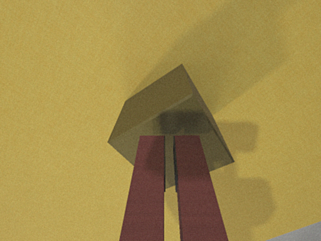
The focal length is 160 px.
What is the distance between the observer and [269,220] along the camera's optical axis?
0.28m

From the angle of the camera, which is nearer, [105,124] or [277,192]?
[105,124]

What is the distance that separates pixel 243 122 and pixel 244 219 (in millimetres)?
203

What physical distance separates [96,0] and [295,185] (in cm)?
30.8

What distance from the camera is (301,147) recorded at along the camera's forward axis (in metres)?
0.18

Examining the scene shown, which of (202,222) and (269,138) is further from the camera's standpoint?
(269,138)

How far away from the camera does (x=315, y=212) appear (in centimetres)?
25.9

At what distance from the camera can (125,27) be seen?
0.12 meters

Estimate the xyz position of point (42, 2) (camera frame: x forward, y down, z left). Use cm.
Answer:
(11.5, -8.3, 8.3)

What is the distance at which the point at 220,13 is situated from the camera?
11.7cm

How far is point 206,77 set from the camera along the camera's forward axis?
0.467ft

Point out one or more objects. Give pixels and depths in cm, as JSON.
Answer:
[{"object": "block", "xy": [169, 118], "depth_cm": 9.3}]

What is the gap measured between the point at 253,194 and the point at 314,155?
9.1 centimetres

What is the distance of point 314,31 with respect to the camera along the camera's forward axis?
4.80 inches

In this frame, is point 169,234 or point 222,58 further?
point 169,234

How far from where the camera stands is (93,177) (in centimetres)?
22.0

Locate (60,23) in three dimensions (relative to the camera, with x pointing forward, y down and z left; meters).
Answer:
(0.121, -0.073, 0.074)

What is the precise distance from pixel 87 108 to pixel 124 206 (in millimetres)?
178
